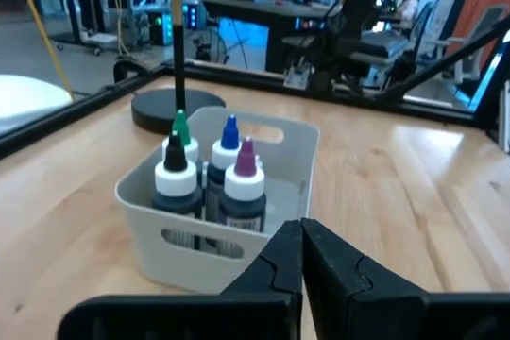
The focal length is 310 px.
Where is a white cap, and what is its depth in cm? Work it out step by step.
Position in the image: (176, 183)
Edge pixels: (155, 178), (196, 178)
Size in pixels = 196 − 155 = 41 px
Real size ≈ 2.6 cm
Depth = focal length × real size ÷ size in pixels = 310 × 2.6 ÷ 41 = 19.7 cm
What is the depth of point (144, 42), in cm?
434.7
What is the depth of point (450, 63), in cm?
61.9
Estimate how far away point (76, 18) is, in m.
3.87
